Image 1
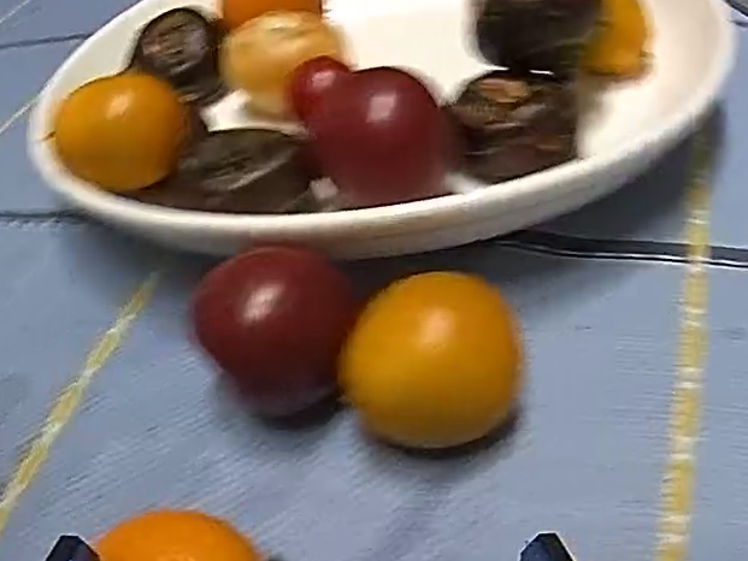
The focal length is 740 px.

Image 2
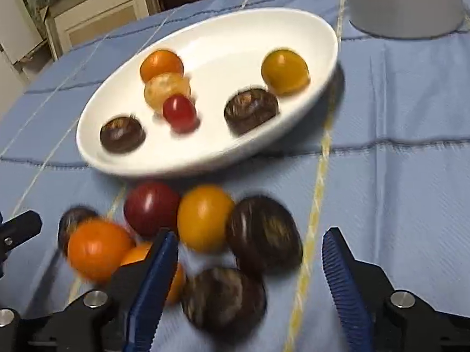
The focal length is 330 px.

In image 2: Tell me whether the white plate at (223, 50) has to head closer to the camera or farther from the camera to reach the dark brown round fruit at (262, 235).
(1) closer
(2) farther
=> 1
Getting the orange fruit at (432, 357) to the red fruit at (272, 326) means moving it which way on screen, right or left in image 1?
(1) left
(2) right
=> 1
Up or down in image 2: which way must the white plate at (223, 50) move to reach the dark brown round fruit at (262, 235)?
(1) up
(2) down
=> 2
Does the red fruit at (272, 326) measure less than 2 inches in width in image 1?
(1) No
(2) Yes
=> 2
